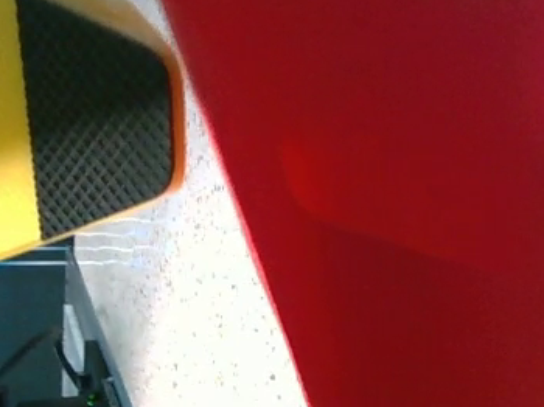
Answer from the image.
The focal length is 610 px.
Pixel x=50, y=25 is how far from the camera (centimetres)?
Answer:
I'd estimate 7.0 cm.
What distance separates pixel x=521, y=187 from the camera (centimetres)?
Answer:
About 9.3 cm from the camera.
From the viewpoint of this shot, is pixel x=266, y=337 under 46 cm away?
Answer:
yes
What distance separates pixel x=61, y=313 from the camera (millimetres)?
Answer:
763 mm.
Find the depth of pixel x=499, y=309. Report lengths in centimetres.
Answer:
It's roughly 9.6 cm from the lens.
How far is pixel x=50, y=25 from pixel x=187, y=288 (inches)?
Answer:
Approximately 9.6 in.
